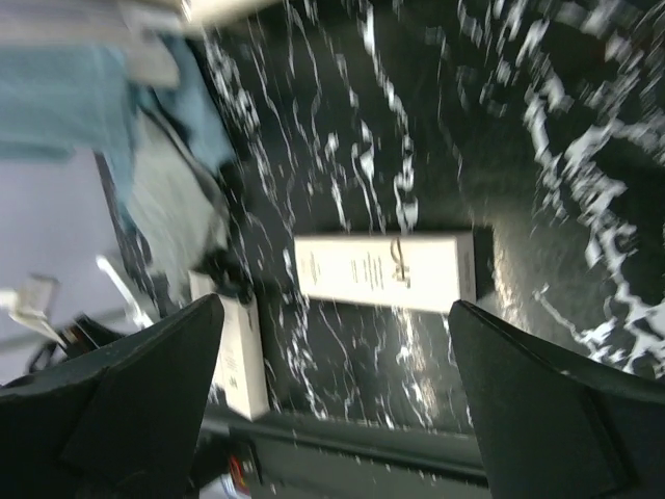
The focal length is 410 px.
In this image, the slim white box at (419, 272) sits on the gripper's right.
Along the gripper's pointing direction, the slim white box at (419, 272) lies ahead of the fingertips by 10.7 centimetres.
